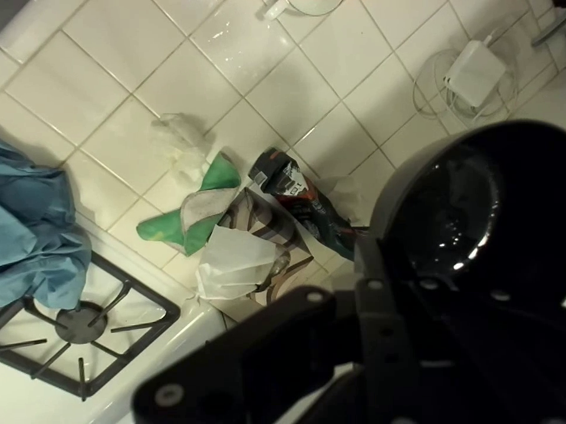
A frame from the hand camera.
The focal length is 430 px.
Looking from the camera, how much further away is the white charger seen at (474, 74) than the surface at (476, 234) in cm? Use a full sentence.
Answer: With the surface at (476, 234) set to zero depth, the white charger seen at (474, 74) sits at 54.6 cm.
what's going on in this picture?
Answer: a wrist or gripper camera looks down at a tiled counter with crumpled wrappers, a white adapter with a cable, and part of a stove with a cloth on it, while a shiny black rounded object fills the right side.
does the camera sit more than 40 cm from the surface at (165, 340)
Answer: Yes
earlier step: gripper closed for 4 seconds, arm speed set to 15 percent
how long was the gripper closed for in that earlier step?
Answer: 4 seconds
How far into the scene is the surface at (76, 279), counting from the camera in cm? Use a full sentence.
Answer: The surface at (76, 279) lies at roughly 65.5 cm from the camera.
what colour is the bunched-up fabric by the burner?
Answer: blue
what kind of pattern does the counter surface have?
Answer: it has a grid of square tiles with darker grout lines.
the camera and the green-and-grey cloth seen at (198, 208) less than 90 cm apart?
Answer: Yes
